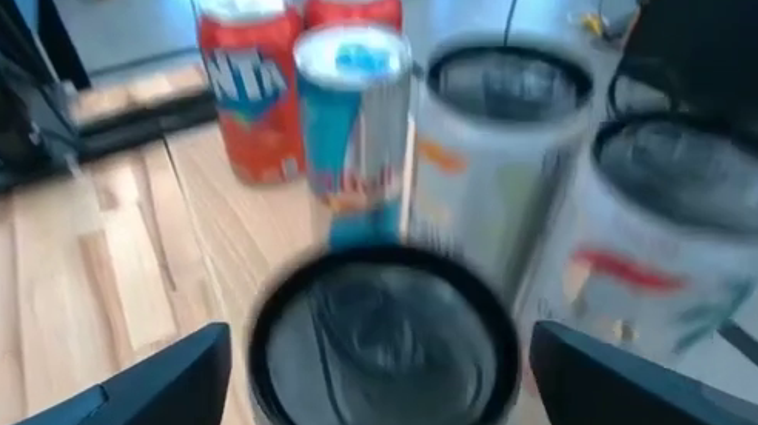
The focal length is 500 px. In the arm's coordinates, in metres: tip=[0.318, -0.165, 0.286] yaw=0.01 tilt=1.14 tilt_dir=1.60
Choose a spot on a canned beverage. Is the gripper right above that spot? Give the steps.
Canned beverage: pixel (687, 205)
Going straight down, the gripper lands at: (386, 338)
Gap right in the image: about 0.077 m
Gap up in the image: about 0.032 m
Image right, in the arm's axes = (cos(yaw), sin(yaw)) = (cos(0.01), sin(0.01)) = (1.000, 0.010)
Image up, in the arm's axes = (-sin(yaw), cos(yaw)) = (-0.010, 1.000)
Move = gap right * image right + gap up * image up = 0.077 * (1.000, 0.010) + 0.032 * (-0.010, 1.000) = (0.077, 0.033) m
Goal = tip + move = (0.318, -0.165) + (0.077, 0.033) = (0.395, -0.132) m
Length of the move = sqrt(0.077^2 + 0.033^2) = 0.084 m
Lined up (within 0.02 m)? 0.084 >= 0.02, so no
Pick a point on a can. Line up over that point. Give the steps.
Can: pixel (248, 22)
Going straight down, the gripper lands at: (386, 338)
Gap right in the image: about -0.062 m
Gap up in the image: about 0.230 m
Image right, in the arm's axes = (cos(yaw), sin(yaw)) = (cos(0.01), sin(0.01)) = (1.000, 0.010)
Image up, in the arm's axes = (-sin(yaw), cos(yaw)) = (-0.010, 1.000)
Move = gap right * image right + gap up * image up = -0.062 * (1.000, 0.010) + 0.230 * (-0.010, 1.000) = (-0.064, 0.229) m
Goal = tip + move = (0.318, -0.165) + (-0.064, 0.229) = (0.254, 0.064) m
Length of the move = sqrt((-0.064)^2 + 0.229^2) = 0.238 m
Lined up already (within 0.02 m)? 0.238 >= 0.02, so no
